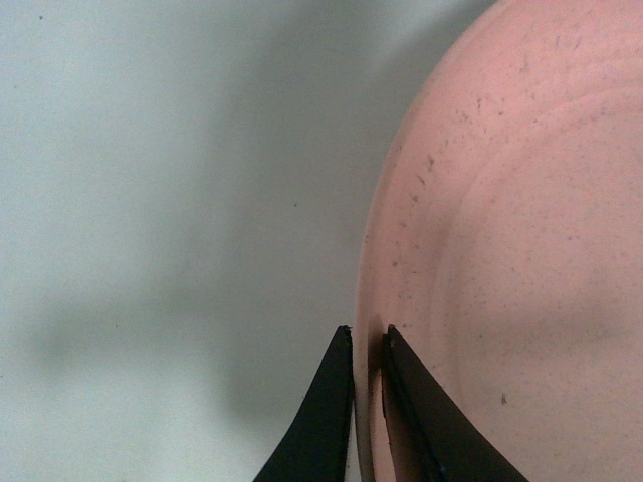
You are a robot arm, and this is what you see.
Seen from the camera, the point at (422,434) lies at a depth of 2.7 inches.
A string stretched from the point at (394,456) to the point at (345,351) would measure 0.9 inches.
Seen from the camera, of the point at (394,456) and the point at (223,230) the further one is the point at (223,230).
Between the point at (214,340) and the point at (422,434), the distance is 2.7 inches.
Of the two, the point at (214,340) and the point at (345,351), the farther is the point at (214,340).
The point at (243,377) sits 4.5 inches from the camera.
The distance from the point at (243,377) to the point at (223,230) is 1.7 inches.
